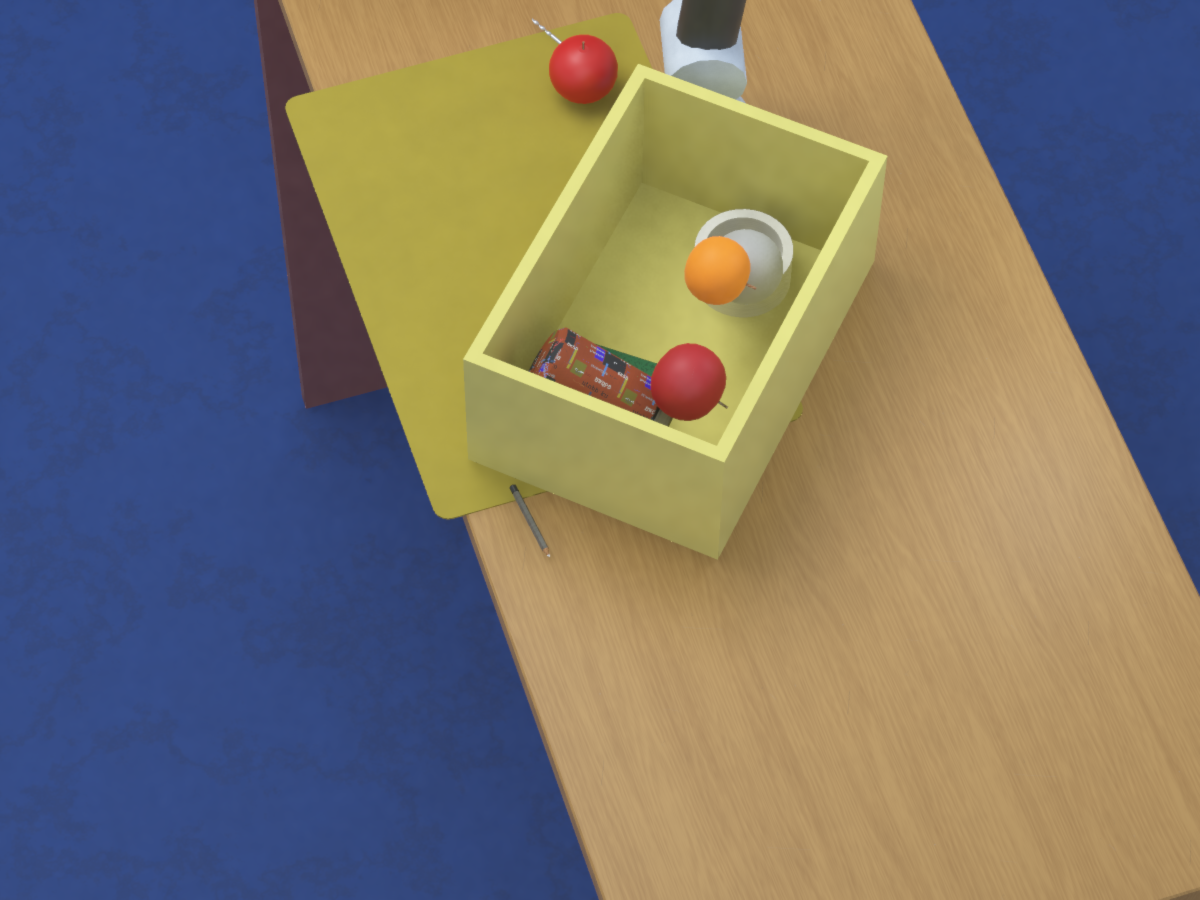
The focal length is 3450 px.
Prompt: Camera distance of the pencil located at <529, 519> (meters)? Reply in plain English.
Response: Approximately 3.24 meters.

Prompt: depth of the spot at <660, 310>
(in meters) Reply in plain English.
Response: Close to 3.37 meters.

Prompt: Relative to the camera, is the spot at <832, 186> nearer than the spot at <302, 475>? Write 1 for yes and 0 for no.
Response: 1

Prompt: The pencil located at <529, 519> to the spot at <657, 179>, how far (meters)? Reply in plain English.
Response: ~0.41 meters

